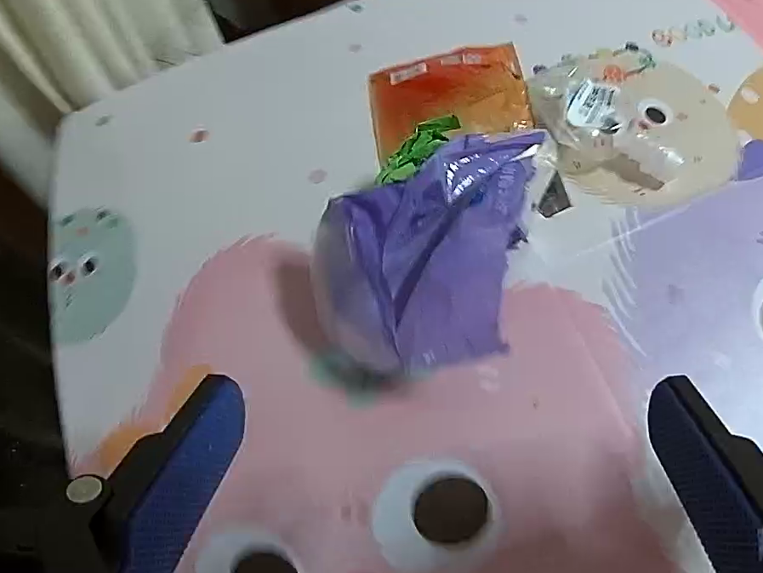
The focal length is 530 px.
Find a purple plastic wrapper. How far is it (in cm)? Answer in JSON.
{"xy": [407, 271], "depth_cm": 25.0}
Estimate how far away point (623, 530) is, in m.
0.243
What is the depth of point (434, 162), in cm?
26.1
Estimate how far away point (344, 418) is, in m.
0.279
